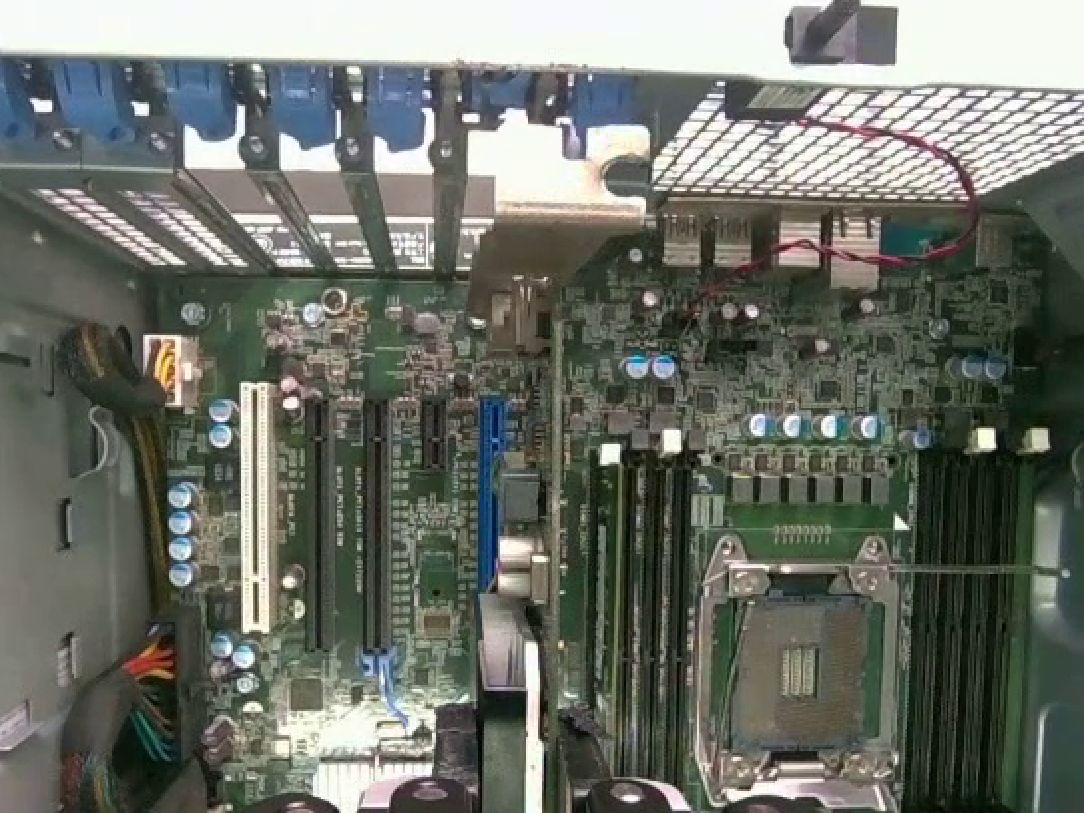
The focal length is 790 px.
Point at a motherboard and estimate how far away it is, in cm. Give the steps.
Location: (686, 469)
Edge pixels: (169, 528), (1015, 568)
Span in pixels = sqrt((1015 - 169)^2 + (568 - 528)^2) = 847 px
Actual span ≈ 30.4 cm
Distance from the camera = focal length * actual span / span in pixels = 790 * 30.4 / 847 = 28.4 cm
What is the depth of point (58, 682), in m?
0.216
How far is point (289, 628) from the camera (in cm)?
28.1
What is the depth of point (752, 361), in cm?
28.5
